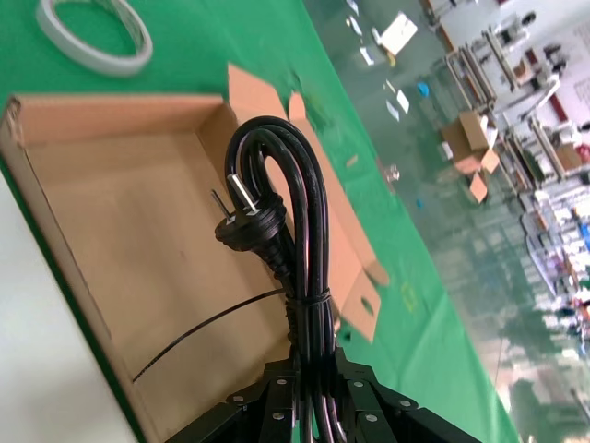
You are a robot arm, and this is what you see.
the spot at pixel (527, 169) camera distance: 19.0ft.
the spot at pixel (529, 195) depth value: 19.4ft.
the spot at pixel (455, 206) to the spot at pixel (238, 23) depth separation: 10.8ft.
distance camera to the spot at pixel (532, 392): 11.8ft.
